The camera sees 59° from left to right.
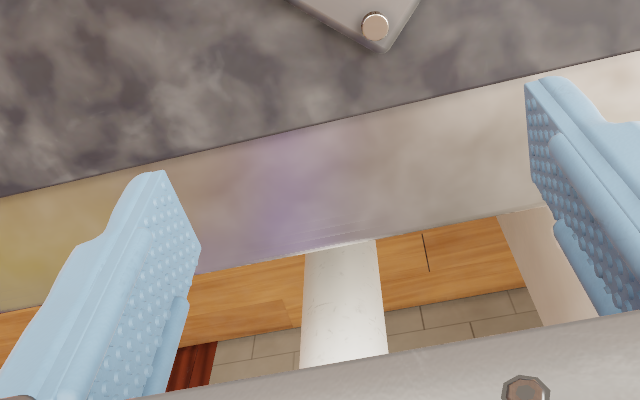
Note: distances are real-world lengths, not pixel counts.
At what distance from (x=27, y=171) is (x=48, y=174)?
0.017 m

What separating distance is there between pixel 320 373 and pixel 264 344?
1.736 metres

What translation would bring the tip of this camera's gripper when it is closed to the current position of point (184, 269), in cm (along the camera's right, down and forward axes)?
(-4.3, 2.6, -0.3)

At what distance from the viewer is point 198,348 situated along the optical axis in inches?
70.85

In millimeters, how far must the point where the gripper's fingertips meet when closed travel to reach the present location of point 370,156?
311

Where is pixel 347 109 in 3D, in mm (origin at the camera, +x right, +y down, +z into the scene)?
(21, -69, 431)

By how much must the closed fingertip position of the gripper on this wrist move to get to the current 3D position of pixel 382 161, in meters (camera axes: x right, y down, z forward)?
(0.044, -0.024, 0.311)

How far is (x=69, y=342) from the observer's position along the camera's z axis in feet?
0.333

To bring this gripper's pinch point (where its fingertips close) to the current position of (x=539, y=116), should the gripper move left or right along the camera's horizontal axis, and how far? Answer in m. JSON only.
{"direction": "right", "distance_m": 0.042}

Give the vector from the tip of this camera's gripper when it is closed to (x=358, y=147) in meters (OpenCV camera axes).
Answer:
(0.024, -0.035, 0.304)

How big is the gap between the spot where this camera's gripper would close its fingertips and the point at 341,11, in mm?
253

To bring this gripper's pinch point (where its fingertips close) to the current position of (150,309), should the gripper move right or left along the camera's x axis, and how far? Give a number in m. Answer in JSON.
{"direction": "left", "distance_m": 0.045}

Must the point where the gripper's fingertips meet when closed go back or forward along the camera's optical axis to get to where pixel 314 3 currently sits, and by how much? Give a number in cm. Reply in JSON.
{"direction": "forward", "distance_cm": 22.1}

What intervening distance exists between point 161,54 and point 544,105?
337 mm

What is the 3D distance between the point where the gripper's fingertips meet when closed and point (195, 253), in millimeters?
49

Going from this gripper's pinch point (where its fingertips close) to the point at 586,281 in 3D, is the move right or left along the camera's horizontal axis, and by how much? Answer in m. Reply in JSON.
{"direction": "right", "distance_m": 0.045}

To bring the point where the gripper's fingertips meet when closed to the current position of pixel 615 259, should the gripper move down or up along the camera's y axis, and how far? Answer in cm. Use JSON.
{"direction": "down", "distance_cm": 1.8}

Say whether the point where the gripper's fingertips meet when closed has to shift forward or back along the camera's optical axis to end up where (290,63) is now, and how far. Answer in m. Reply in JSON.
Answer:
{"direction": "forward", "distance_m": 0.258}

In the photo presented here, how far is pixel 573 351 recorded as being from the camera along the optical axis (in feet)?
0.199

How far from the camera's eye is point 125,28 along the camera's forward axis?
39.9 centimetres
